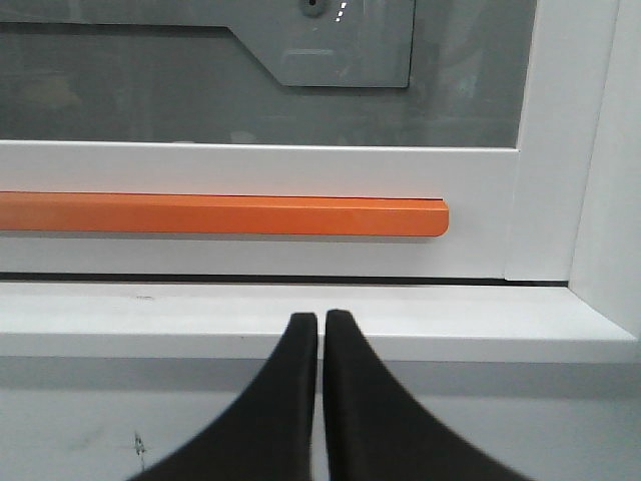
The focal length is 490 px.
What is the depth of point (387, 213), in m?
0.342
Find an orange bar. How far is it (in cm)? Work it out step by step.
Location: (25, 210)
Edges: (223, 232), (224, 196)
Span in pixels = √((224 - 223)² + (232 - 196)²) = 36 px
Real span ≈ 2.6 cm
Distance = focal length × real span / span in pixels = 490 × 2.6 / 36 = 35.4 cm
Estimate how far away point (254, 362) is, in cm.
32.7
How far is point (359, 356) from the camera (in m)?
0.091
